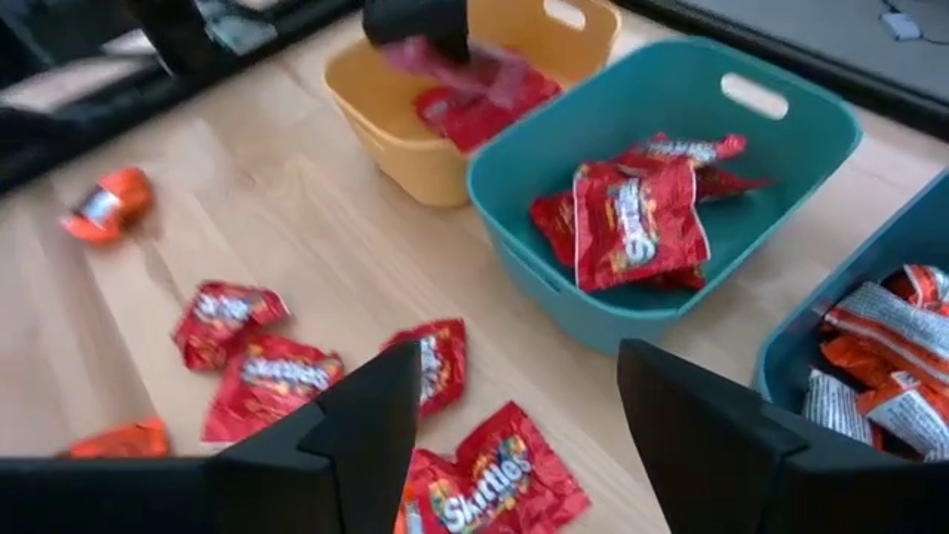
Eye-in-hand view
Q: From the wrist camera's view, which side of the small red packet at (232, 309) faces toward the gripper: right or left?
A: right
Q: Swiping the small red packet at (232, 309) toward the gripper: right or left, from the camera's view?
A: right
